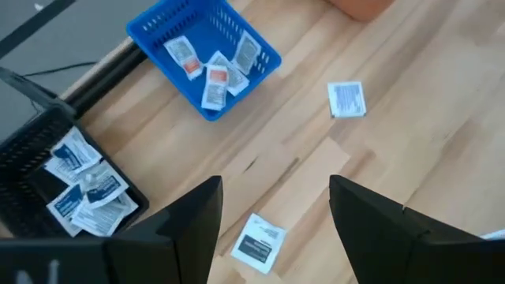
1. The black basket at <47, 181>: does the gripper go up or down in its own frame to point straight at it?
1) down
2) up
1
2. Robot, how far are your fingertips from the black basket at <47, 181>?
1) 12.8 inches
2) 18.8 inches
1
